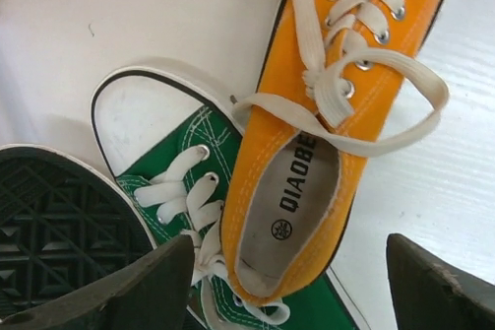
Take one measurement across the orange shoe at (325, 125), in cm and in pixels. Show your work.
True span ~ 8.1 cm
Endpoints: (247, 117), (421, 136)
Span in the image = sqrt((421 - 247)**2 + (136 - 117)**2) = 175 px
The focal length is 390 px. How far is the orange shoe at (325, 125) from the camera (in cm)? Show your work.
Distance from the camera = focal length * true span / span in the image = 390 * 8.1 / 175 = 18.1 cm
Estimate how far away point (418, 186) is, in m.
0.24
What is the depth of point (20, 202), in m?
0.21
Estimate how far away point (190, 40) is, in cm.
25.1
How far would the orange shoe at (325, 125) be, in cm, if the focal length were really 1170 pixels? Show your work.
Distance from the camera = focal length * true span / span in the image = 1170 * 8.1 / 175 = 54.2 cm
